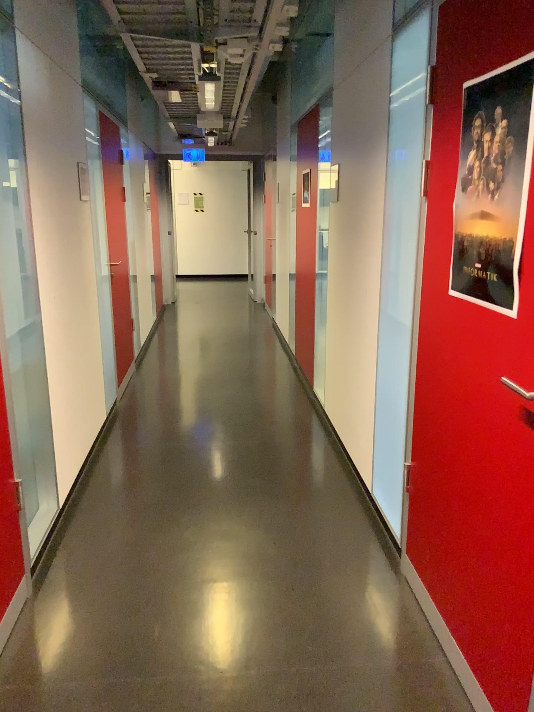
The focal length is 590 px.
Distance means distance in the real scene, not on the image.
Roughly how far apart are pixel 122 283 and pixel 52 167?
174cm

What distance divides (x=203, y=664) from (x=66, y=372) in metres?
1.51

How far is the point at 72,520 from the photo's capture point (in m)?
2.84

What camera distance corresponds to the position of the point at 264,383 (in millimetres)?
4984

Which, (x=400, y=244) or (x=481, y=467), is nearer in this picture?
(x=481, y=467)

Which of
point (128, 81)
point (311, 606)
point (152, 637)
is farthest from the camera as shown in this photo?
point (128, 81)

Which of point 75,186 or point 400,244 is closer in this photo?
point 400,244

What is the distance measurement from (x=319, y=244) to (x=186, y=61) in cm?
156

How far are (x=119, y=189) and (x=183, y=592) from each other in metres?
3.07

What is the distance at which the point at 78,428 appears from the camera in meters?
3.11

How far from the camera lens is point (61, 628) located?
2.10 meters

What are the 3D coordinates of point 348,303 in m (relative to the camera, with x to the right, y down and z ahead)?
(0.46, -0.25, 3.32)

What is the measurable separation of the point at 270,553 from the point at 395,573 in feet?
1.75

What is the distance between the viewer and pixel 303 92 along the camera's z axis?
4344mm

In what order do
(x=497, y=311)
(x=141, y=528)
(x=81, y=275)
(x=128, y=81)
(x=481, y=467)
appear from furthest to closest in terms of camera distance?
(x=128, y=81), (x=81, y=275), (x=141, y=528), (x=481, y=467), (x=497, y=311)

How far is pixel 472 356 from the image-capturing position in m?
1.74

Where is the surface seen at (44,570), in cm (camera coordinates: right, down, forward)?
(-91, 91, 242)

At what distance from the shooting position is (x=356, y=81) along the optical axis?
113 inches

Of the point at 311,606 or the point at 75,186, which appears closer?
the point at 311,606

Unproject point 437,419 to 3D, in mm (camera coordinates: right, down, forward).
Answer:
(594, 250, 2057)

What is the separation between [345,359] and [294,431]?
73 cm

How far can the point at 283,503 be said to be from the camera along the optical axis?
300 cm

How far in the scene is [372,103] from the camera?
2773 millimetres
